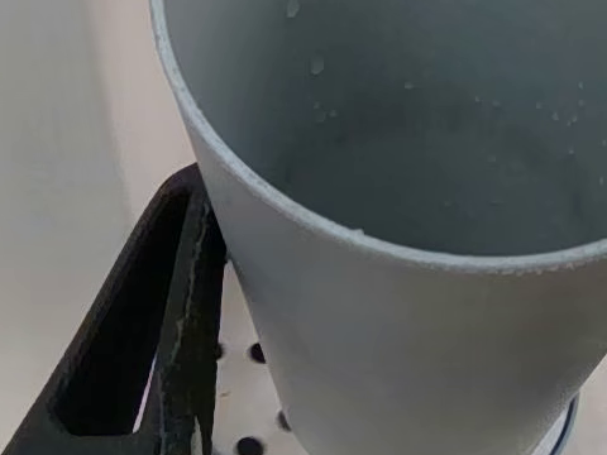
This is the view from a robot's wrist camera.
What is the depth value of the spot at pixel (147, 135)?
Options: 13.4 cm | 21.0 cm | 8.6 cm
21.0 cm
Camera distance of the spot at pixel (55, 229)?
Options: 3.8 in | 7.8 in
7.8 in
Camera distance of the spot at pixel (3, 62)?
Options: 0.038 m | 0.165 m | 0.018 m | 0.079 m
0.165 m
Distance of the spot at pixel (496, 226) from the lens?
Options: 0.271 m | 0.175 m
0.175 m
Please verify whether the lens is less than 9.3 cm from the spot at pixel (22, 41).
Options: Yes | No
No
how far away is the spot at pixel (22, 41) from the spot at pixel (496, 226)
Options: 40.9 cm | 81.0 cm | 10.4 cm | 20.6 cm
10.4 cm
